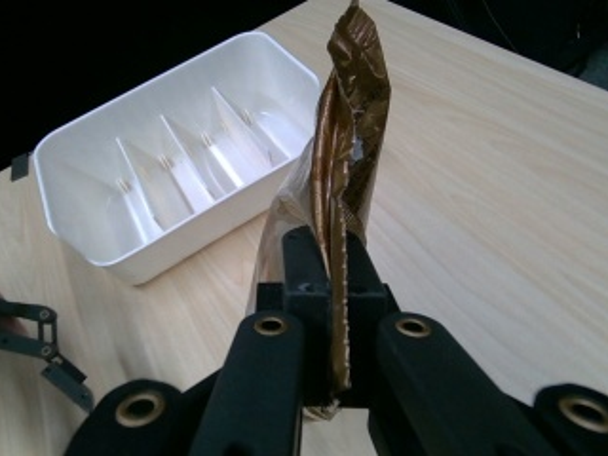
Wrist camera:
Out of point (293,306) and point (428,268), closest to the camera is point (293,306).
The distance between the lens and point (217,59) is 0.392 meters.
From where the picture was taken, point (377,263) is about 0.328 meters away.
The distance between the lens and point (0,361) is 0.337 meters.
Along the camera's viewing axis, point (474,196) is 0.349 meters out.
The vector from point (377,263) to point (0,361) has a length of 0.330 meters.
